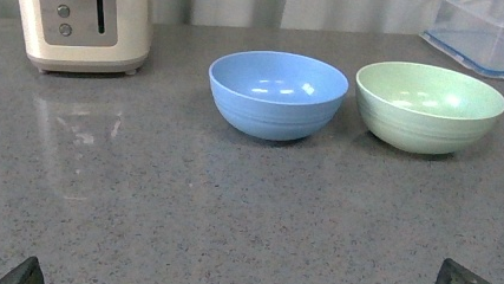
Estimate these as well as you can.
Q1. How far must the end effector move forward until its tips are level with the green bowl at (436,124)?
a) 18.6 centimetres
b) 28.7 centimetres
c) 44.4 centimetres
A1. b

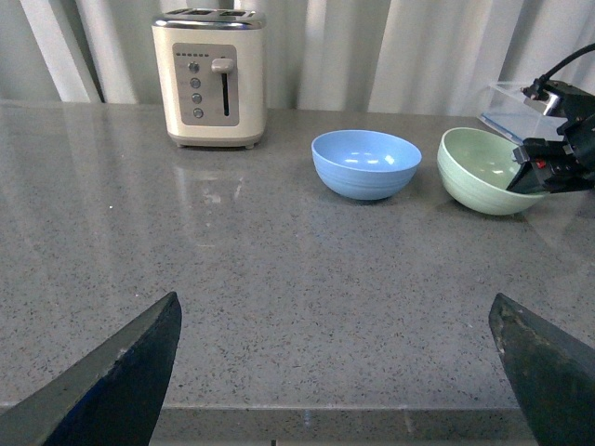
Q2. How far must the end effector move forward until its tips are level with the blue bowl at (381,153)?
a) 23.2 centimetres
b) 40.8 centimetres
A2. b

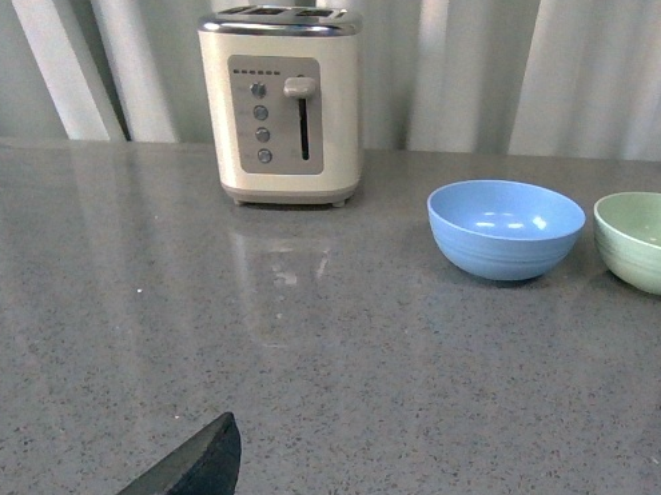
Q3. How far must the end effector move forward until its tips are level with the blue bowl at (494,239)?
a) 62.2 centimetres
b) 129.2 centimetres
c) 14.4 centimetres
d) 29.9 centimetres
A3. d

